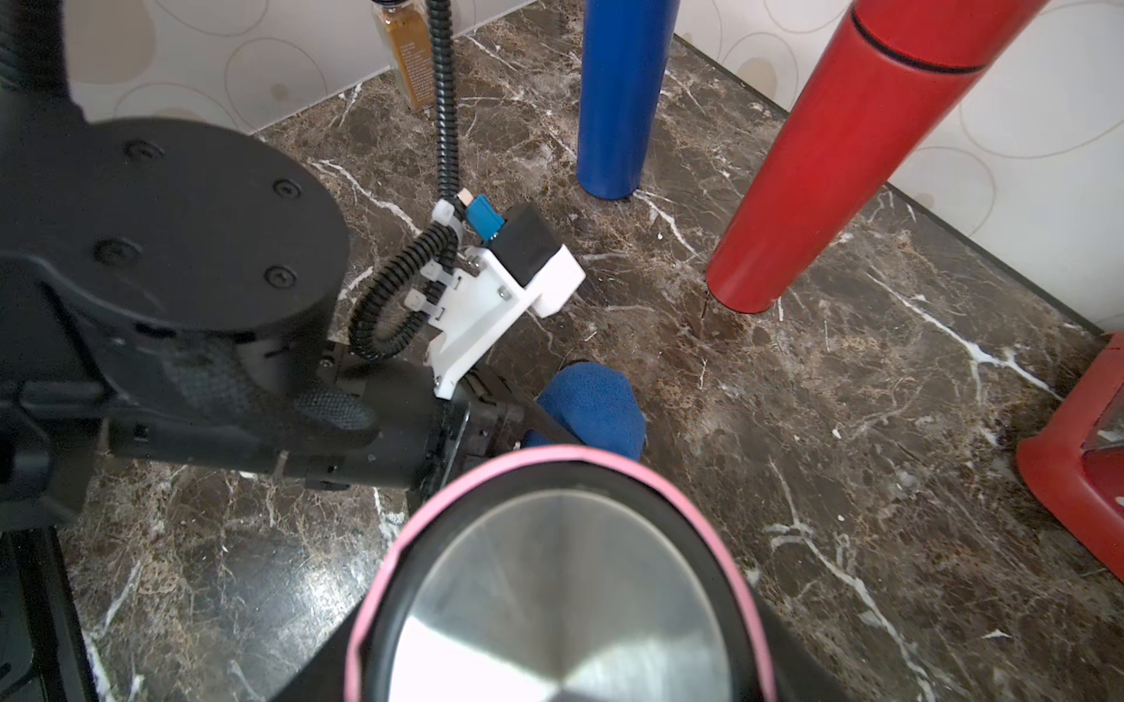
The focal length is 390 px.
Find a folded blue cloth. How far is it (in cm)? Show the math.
Location: (594, 403)
Opposite edges: (559, 372), (644, 442)
Size in the image = √((644 − 559)² + (442 − 372)²) = 110 px
True size ≈ 6.4 cm
Distance = focal length × true size / size in the image = 390 × 6.4 / 110 = 22.7 cm
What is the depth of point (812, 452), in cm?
29.1
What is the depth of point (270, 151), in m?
0.11
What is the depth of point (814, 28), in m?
0.41
